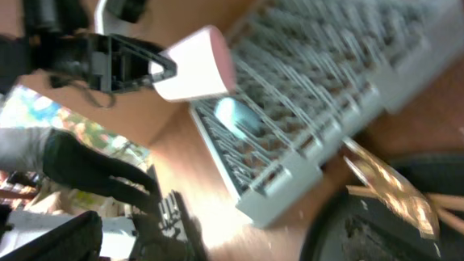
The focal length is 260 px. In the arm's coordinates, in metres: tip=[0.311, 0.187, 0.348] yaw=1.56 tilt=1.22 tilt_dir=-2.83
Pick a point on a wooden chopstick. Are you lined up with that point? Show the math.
Wooden chopstick: pixel (457, 203)
Spot straight below the gripper: below the image
Gap right in the image ≈ 0.084 m
Gap up in the image ≈ 0.102 m
Image right, in the arm's axes = (cos(yaw), sin(yaw)) = (cos(1.56), sin(1.56)) = (0.011, 1.000)
Image up, in the arm's axes = (-sin(yaw), cos(yaw)) = (-1.000, 0.011)
Move = gap right × image right + gap up × image up = 0.084 × (0.011, 1.000) + 0.102 × (-1.000, 0.011) = (-0.101, 0.085) m
Target = tip + move = (0.311, 0.187) + (-0.101, 0.085) = (0.210, 0.272) m
Length of the move = √((-0.101)² + 0.085²) = 0.132 m
Lined up (within 0.02 m)? 0.132 ≥ 0.02, so no
